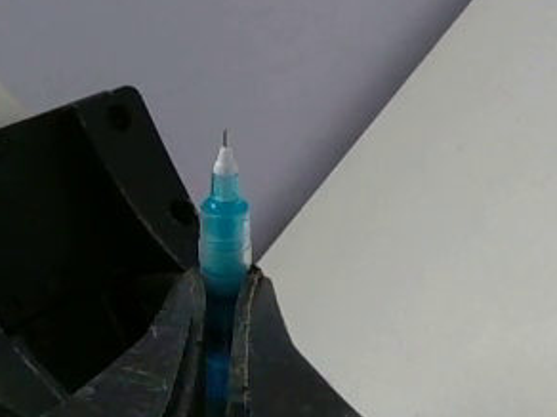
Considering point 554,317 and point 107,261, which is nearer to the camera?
point 107,261

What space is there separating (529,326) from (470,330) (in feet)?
0.155

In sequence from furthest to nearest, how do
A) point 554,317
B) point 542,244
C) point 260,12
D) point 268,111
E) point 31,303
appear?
point 268,111 > point 260,12 > point 542,244 > point 554,317 > point 31,303

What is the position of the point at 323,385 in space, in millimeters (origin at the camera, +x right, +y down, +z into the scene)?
(5, 22, 92)

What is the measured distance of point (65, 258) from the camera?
201mm

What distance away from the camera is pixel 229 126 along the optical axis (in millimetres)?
714

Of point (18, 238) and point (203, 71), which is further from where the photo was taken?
point (203, 71)

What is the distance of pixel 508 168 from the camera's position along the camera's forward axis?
57.6 cm

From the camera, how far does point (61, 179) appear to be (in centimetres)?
20.5

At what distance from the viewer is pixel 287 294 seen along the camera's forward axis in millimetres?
711

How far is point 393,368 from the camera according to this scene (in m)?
0.570

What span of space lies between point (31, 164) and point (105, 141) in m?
0.021

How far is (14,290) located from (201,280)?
3.03 inches

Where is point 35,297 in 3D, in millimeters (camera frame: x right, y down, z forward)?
(-64, 24, 195)

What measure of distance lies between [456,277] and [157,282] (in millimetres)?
402

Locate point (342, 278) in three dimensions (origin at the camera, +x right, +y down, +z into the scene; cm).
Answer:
(5.5, 6.2, 66.1)

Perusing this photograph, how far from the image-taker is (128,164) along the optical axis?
202 millimetres

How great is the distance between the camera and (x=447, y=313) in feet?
1.826

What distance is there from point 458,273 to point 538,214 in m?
0.073

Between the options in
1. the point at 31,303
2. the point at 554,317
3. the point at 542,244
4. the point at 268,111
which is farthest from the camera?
the point at 268,111

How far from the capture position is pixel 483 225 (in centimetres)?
56.9

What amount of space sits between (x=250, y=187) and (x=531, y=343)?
1.120 feet

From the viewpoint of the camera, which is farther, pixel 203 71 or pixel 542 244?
pixel 203 71
